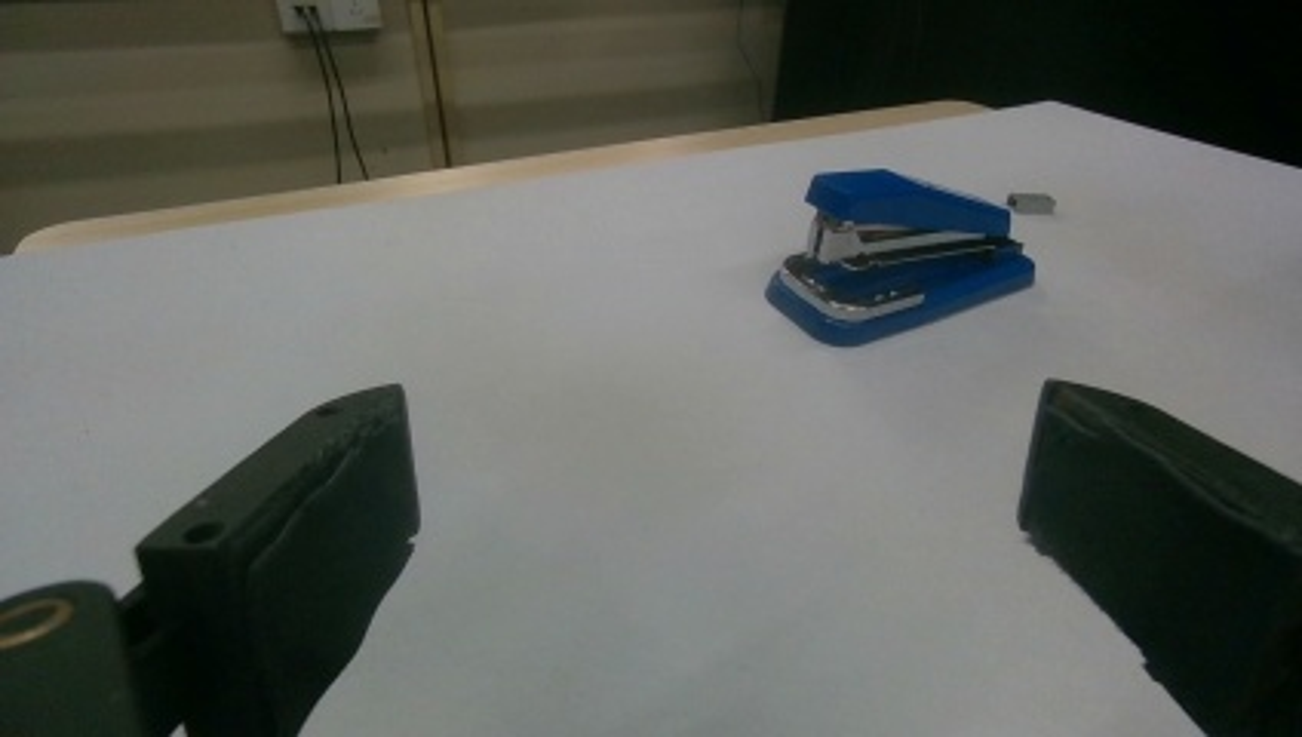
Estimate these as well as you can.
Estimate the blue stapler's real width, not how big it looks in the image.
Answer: 69 mm.
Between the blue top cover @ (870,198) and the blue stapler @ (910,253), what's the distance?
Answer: 45 mm.
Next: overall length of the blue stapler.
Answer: 112 mm.
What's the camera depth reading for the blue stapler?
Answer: 295 mm.
